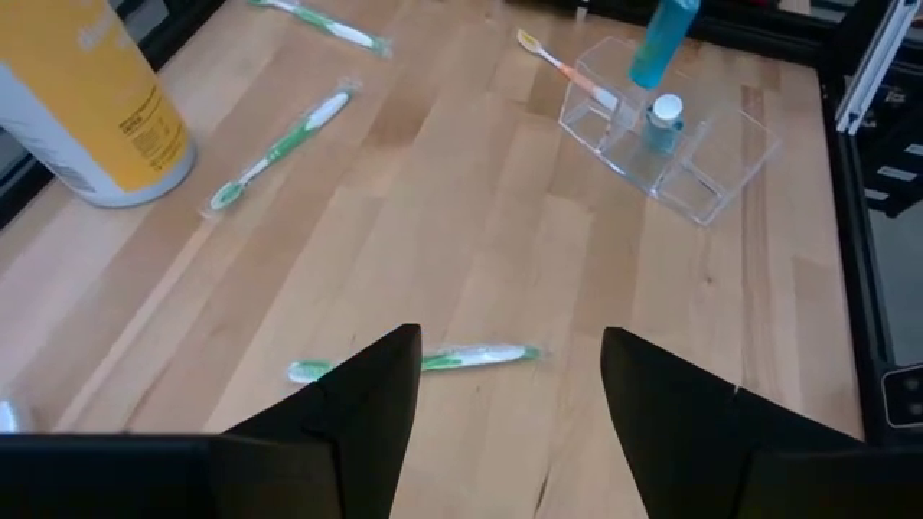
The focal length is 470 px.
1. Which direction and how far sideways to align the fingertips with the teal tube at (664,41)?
Should be 13.6 cm right.
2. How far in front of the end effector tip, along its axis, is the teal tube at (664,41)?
About 28.3 cm along the axis.
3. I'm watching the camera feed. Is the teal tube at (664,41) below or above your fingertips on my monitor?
In the camera image, the teal tube at (664,41) is above the fingertips.
